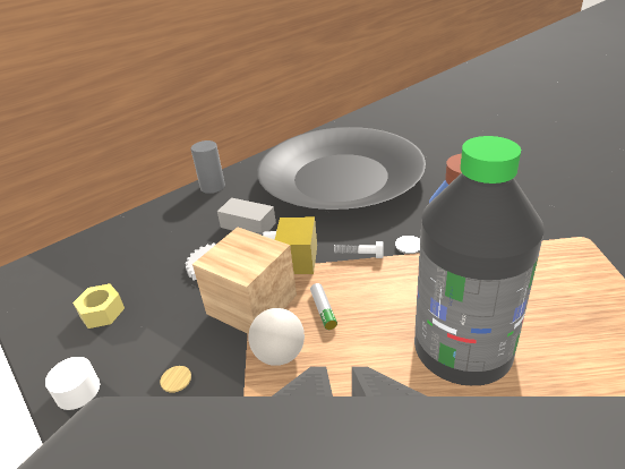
Operator: Does the coin at 176,378 sit beyond the 60 centimetres mark from the camera? Write 1 for yes and 0 for no.
Robot: 0
Operator: Does the ball at 276,337 sit beyond the 20 centimetres mark from the camera? Write 1 for yes and 0 for no.
Robot: 1
Operator: Does the cap at 73,383 sit beyond the 44 centimetres mark from the camera? Write 1 for yes and 0 for no.
Robot: 0
